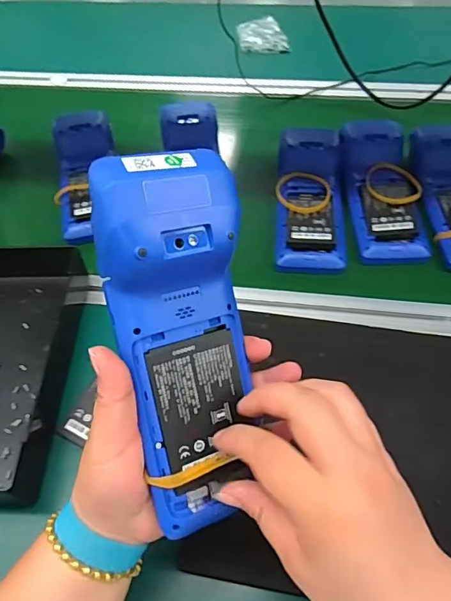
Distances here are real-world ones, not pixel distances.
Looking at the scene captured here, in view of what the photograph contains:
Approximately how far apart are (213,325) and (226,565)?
0.206 metres

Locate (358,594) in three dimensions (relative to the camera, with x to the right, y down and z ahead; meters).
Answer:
(0.065, 0.145, 0.229)

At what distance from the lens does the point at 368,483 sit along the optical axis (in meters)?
0.240

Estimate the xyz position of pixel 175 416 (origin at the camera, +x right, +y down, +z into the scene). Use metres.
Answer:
(-0.030, 0.070, 0.281)

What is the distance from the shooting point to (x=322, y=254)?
1.750 ft

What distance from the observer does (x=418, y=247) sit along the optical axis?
53.6 centimetres

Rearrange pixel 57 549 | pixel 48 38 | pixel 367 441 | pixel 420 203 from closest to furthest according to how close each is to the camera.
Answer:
pixel 367 441, pixel 57 549, pixel 420 203, pixel 48 38

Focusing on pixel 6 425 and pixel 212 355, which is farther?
pixel 6 425

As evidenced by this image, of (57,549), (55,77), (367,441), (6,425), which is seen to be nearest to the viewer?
(367,441)

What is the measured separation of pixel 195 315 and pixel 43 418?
237mm

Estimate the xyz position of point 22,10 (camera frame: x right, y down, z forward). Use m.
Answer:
(-0.452, -0.644, 1.037)

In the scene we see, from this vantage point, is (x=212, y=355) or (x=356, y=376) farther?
(x=356, y=376)

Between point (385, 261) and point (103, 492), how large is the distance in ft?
1.316

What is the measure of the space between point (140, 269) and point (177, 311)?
0.138ft

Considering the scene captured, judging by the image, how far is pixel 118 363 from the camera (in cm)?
26.5

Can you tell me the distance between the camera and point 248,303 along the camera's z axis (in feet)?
1.682

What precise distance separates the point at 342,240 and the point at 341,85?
359mm

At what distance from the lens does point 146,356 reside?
0.899 ft

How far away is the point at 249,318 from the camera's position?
48.9 centimetres

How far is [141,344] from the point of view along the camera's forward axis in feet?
0.896

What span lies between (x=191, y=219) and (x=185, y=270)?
0.030 m

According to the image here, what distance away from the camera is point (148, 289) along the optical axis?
26.4 cm

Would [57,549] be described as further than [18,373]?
No
